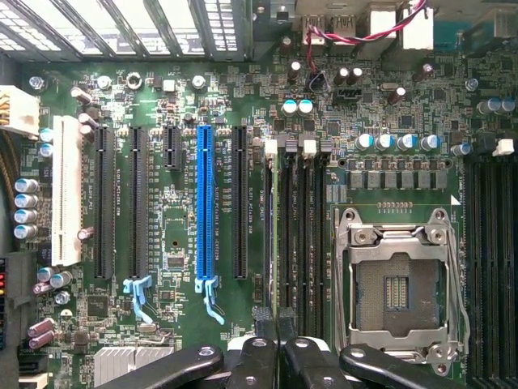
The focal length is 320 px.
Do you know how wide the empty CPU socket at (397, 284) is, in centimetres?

4.8 cm

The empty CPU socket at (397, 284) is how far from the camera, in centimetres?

19.5 cm

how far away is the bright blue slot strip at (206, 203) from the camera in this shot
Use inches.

7.5 in

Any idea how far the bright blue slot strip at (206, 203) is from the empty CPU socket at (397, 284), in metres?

0.127 m

